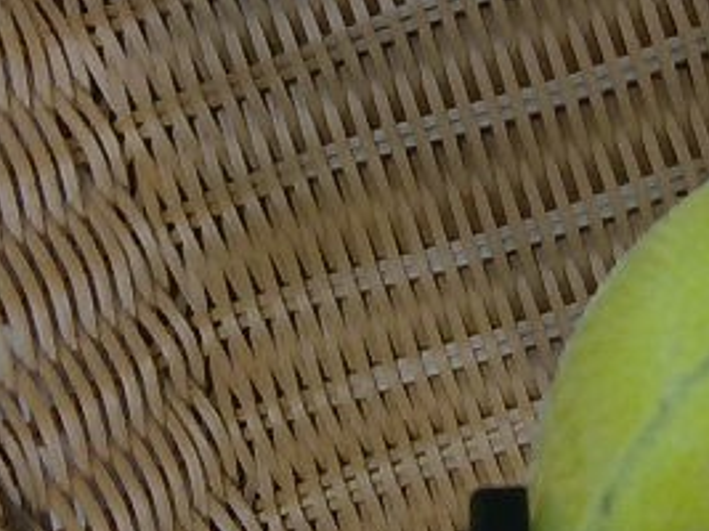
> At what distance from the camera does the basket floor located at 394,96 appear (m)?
Relative to the camera, the basket floor located at 394,96 sits at a depth of 0.263 metres.
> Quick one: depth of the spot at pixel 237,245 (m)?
Measured from the camera, the spot at pixel 237,245 is 0.274 metres away.
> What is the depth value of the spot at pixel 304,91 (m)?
Relative to the camera, the spot at pixel 304,91 sits at a depth of 0.265 metres.
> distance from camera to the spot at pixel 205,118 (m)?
In this image, the depth of the spot at pixel 205,118 is roughly 0.268 metres.
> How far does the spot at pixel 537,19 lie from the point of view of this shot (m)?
The spot at pixel 537,19 is at a depth of 0.253 metres.
